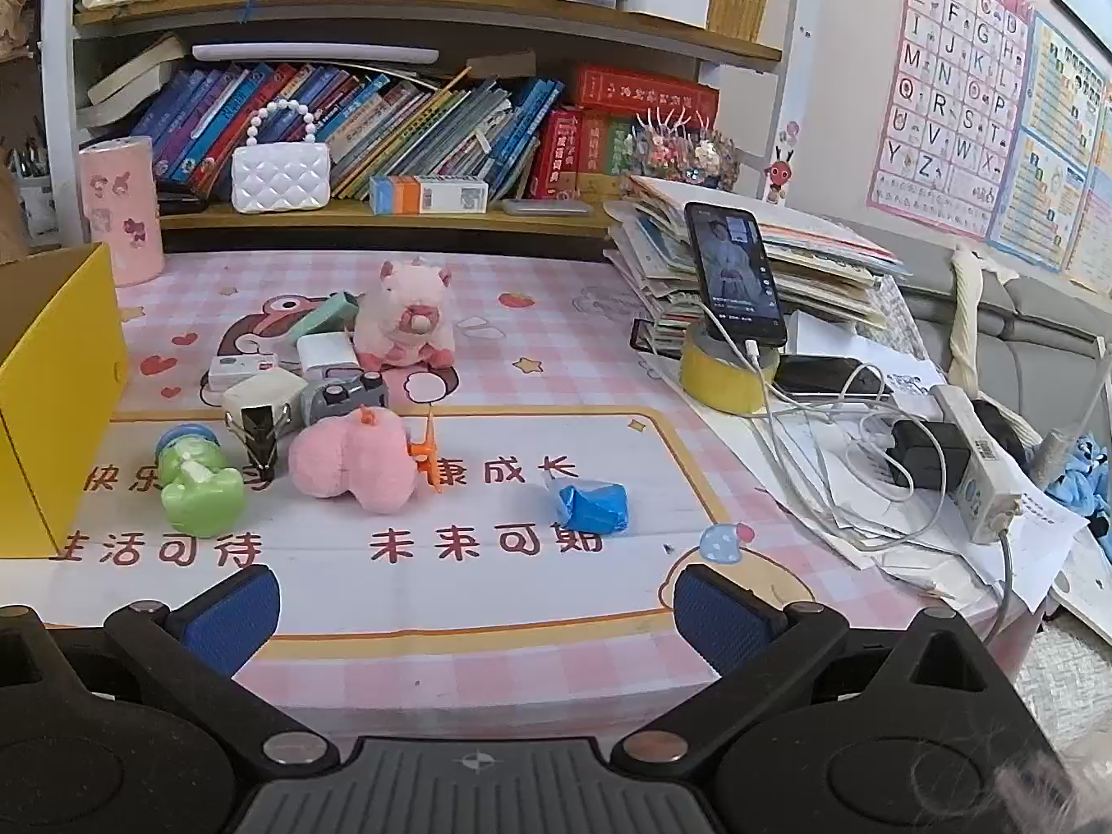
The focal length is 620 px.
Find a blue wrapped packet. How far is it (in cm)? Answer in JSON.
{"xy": [591, 506], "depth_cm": 35.1}
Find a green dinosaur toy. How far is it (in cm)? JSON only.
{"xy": [195, 477], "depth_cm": 31.0}
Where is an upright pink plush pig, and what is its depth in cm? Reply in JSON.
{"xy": [406, 317], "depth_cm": 43.6}
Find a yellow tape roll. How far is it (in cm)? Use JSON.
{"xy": [727, 379], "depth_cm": 47.6}
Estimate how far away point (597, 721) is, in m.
0.271
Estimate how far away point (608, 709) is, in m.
0.272
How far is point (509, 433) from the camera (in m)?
0.441
